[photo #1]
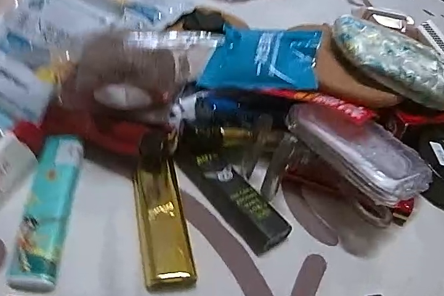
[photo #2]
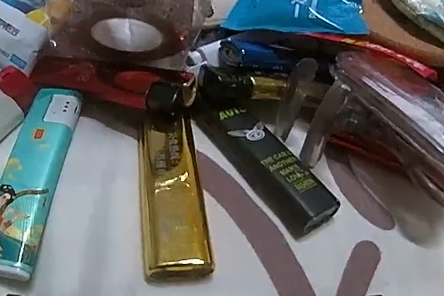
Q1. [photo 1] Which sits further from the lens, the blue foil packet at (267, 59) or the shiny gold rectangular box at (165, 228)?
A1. blue foil packet

